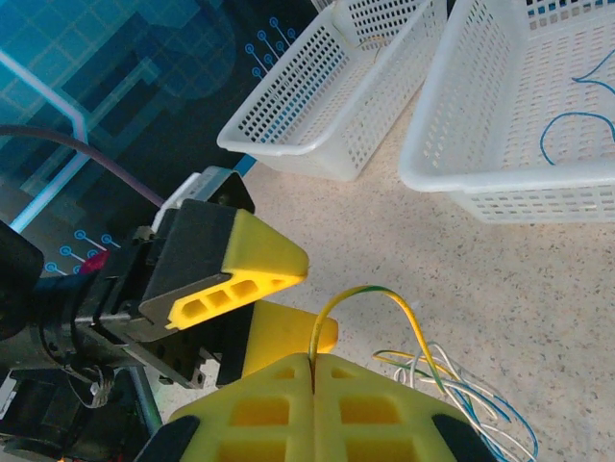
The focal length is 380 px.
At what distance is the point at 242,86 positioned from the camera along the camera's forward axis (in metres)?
0.73

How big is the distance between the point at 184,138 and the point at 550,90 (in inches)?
22.85

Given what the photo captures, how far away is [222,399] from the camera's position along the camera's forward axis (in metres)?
0.07

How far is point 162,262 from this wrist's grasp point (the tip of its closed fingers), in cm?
9.2

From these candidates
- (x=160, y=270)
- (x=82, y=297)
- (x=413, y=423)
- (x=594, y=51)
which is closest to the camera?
(x=413, y=423)

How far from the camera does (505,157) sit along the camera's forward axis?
0.38 meters

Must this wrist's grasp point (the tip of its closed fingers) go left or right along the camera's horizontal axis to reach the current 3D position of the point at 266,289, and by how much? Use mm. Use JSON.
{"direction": "left", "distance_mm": 19}

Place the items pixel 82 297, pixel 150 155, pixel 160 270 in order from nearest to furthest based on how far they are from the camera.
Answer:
pixel 160 270 → pixel 82 297 → pixel 150 155

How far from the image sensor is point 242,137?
1.988ft

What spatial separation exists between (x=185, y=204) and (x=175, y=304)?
0.05 meters

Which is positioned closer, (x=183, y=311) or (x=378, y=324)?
(x=183, y=311)

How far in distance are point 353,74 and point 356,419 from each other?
685 mm

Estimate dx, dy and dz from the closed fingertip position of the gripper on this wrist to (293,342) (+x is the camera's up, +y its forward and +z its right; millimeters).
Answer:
(-27, 123, -10)

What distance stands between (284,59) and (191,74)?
178mm

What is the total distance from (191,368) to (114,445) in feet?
1.09

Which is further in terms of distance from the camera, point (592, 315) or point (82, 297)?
point (592, 315)

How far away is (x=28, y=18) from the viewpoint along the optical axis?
0.54 meters

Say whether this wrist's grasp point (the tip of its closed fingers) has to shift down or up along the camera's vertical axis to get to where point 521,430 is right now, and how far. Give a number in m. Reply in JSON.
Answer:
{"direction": "down", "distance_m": 0.095}

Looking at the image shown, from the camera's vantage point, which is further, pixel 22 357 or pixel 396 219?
pixel 396 219

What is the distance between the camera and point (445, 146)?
337 millimetres

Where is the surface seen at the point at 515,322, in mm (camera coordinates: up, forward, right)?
(-68, 288, 160)

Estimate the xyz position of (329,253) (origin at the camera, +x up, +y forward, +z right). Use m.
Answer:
(-0.022, 0.452, 0.024)

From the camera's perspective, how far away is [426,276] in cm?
35.7

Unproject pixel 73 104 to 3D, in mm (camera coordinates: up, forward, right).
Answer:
(209, 597, -377)

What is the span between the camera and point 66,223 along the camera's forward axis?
642mm

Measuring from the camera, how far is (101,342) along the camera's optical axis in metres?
0.17

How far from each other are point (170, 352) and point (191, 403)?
0.13 meters
